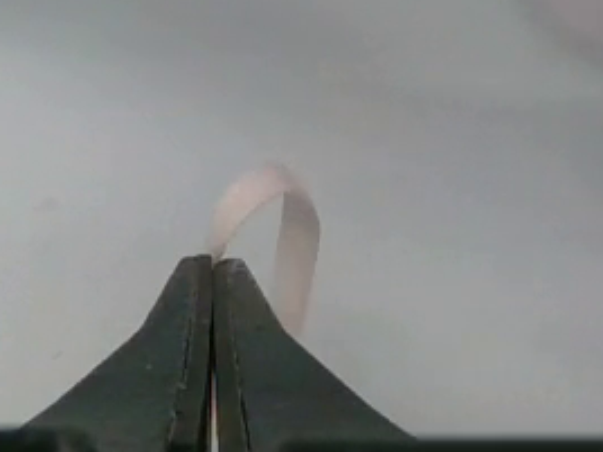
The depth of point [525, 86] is 13.5 inches.
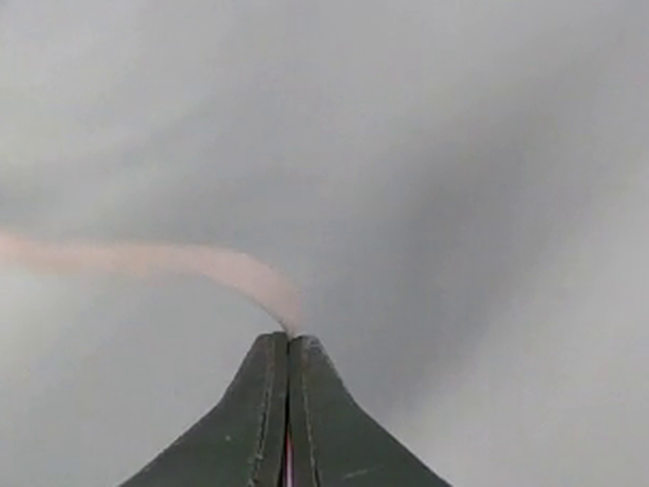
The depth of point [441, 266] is 10.3 inches.
